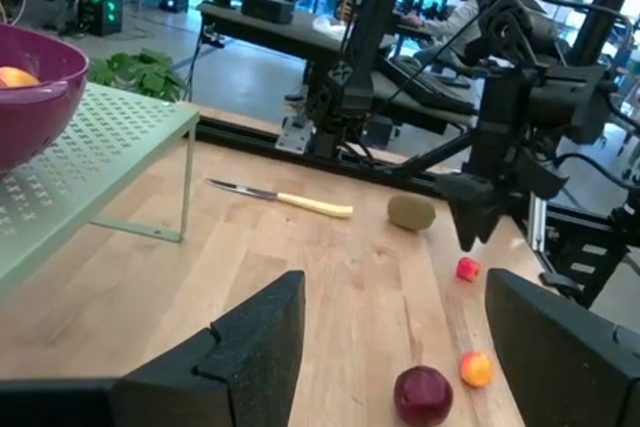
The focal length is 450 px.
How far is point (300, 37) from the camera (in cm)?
116.8
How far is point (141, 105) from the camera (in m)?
0.413
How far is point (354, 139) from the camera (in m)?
0.815
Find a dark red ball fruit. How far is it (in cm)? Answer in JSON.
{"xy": [423, 389], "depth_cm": 35.4}
